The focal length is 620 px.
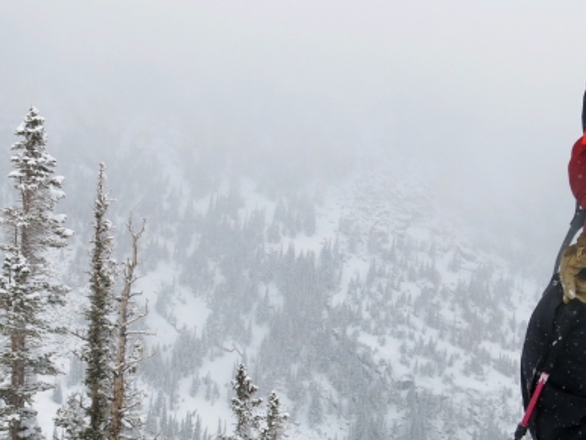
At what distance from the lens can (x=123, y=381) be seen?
1374 cm

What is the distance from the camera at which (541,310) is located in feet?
10.1

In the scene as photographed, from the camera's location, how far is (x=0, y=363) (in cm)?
1393

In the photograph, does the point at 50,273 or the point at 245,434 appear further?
the point at 245,434

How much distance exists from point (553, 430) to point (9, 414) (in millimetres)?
13936

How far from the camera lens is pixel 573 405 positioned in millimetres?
2966

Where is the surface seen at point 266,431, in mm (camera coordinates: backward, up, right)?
(-23565, -8173, -979)

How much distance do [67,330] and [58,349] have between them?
1.87 m

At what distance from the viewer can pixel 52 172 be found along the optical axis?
1532cm

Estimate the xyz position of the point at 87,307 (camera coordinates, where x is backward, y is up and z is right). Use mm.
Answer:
(-14612, -2049, -4692)

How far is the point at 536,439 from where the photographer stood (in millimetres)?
3069

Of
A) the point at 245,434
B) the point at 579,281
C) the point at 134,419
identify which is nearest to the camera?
the point at 579,281

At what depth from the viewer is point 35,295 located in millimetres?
14270

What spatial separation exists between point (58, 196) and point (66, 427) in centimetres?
530

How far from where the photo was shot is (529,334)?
10.1ft

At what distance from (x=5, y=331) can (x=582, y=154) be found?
13720 mm

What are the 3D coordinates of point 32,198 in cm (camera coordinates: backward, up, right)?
(-1486, 46, -595)

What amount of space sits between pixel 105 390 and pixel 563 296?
13.2 m

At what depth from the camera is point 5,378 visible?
14302 mm

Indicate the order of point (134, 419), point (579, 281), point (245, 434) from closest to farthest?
point (579, 281), point (134, 419), point (245, 434)

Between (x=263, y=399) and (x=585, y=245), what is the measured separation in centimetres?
2378

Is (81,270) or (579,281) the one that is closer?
(579,281)

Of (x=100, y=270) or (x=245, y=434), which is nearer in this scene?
(x=100, y=270)
